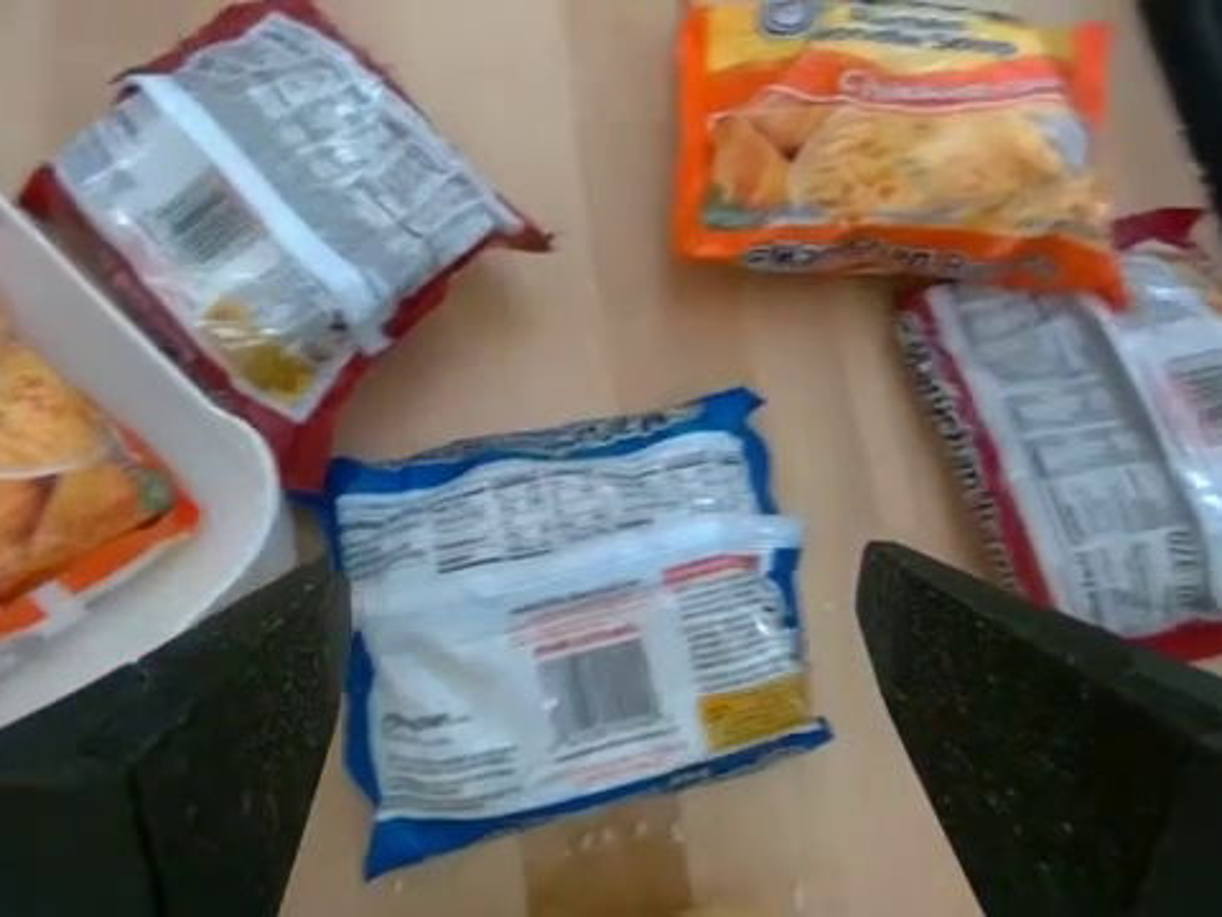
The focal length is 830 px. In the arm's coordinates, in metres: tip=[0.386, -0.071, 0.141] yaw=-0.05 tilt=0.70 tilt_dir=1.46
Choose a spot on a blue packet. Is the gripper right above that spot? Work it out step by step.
Blue packet: pixel (576, 648)
Spot straight below the gripper: (540, 672)
Error right in the picture: about 0.010 m
Error up in the picture: about 0.006 m
Picture right, in the arm's axes = (cos(yaw), sin(yaw)) = (cos(-0.05), sin(-0.05)) = (0.999, -0.050)
Picture up, in the arm's axes = (-sin(yaw), cos(yaw)) = (0.050, 0.999)
Move = error right * picture right + error up * picture up = 0.010 * (0.999, -0.050) + 0.006 * (0.050, 0.999) = (0.010, 0.005) m
Target = tip + move = (0.386, -0.071) + (0.010, 0.005) = (0.396, -0.066) m
Length of the move = sqrt(0.010^2 + 0.005^2) = 0.011 m
Lined up (within 0.02 m)? 0.011 < 0.02, so yes
